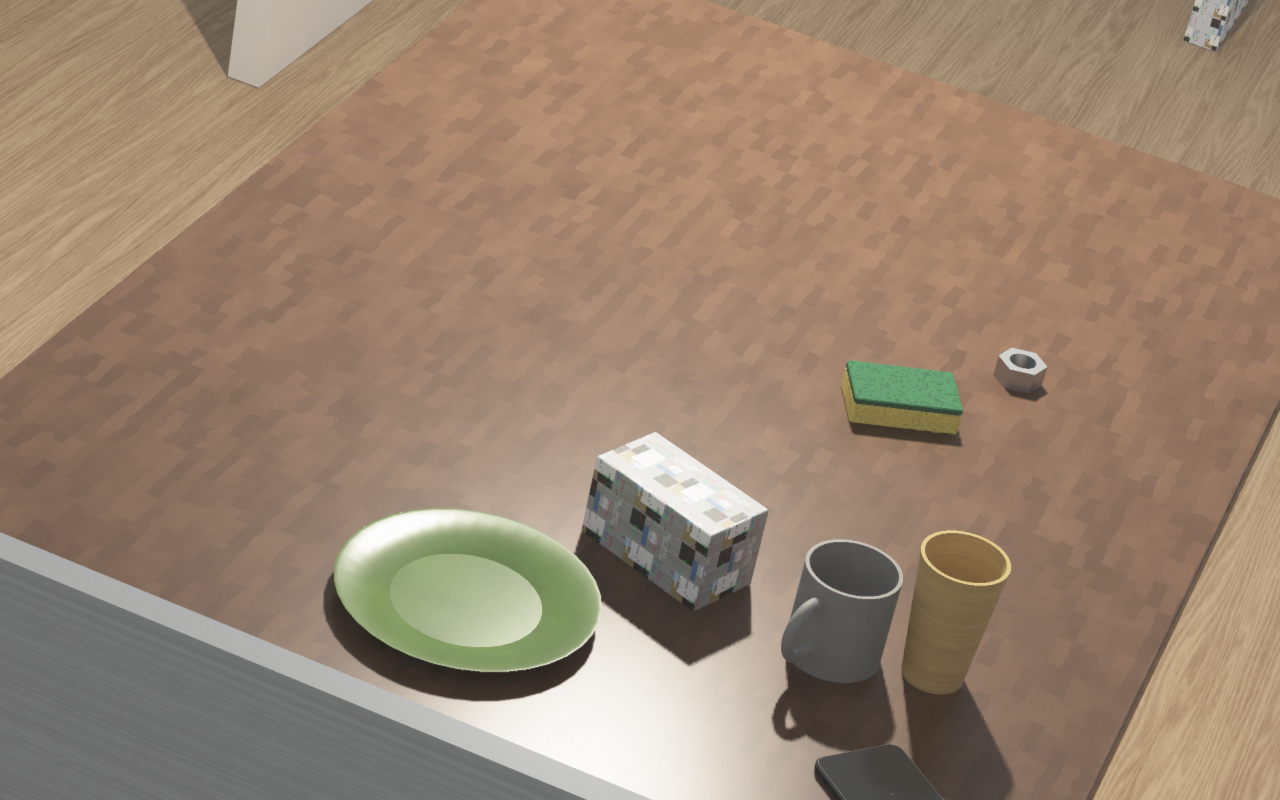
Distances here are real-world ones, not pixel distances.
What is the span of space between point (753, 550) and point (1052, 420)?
43.1 cm

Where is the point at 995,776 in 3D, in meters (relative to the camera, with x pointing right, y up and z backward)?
(0.263, -0.279, -2.394)

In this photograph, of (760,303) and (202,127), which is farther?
(202,127)

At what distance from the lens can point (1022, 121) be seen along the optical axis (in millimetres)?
3326

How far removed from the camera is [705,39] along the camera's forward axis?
335.2 centimetres

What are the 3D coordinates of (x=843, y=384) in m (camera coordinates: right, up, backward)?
(0.177, 0.013, -2.810)

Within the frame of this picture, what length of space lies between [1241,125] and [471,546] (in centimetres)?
320.3

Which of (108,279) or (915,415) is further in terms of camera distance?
(108,279)

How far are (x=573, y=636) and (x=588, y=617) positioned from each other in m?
0.028

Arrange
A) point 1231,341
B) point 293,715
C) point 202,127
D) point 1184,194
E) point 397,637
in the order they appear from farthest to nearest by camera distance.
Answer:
1. point 202,127
2. point 1184,194
3. point 1231,341
4. point 397,637
5. point 293,715

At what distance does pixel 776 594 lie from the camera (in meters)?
2.538

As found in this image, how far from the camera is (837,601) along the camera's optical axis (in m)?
2.418

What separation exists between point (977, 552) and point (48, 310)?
2.119 m

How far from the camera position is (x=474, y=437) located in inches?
104.21

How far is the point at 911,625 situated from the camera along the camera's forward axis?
2.453 meters

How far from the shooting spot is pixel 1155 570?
8.746ft

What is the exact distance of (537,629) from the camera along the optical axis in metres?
2.434
